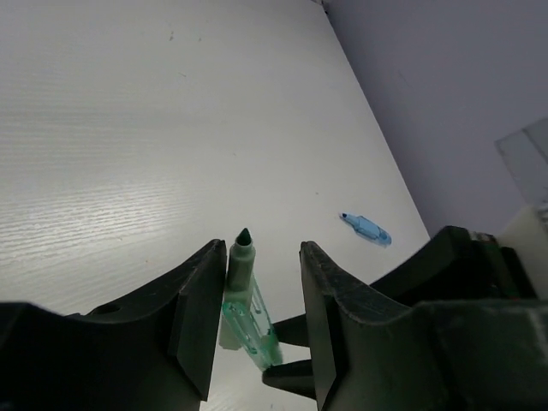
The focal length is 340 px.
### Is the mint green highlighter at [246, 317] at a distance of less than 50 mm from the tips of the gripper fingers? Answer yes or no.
Yes

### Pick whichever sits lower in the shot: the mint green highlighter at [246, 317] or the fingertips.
The mint green highlighter at [246, 317]

